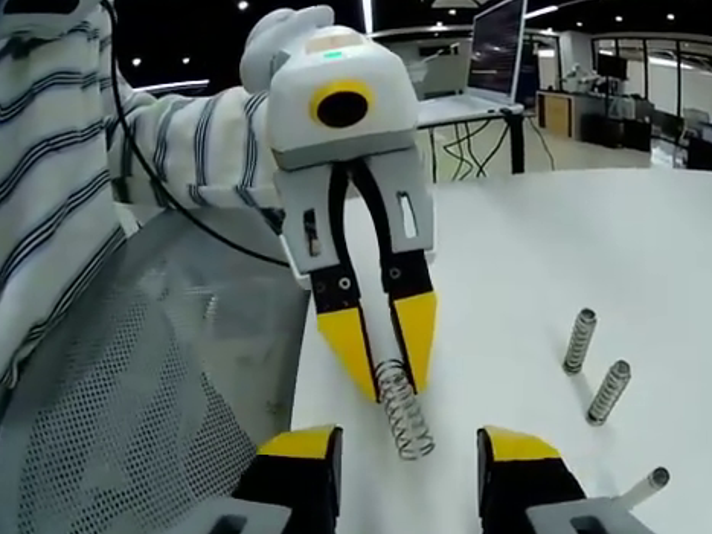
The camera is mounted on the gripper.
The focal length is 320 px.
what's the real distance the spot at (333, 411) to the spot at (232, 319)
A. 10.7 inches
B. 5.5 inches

B

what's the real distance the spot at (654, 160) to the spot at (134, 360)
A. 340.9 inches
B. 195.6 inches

B

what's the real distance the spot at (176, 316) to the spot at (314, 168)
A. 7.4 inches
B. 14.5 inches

A

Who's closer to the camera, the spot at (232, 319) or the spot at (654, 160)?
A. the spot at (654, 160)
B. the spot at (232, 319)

B

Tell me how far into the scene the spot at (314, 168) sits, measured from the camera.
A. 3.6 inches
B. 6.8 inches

B

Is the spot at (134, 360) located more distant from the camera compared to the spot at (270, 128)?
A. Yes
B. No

A

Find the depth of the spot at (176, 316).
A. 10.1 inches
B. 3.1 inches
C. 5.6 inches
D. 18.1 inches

A

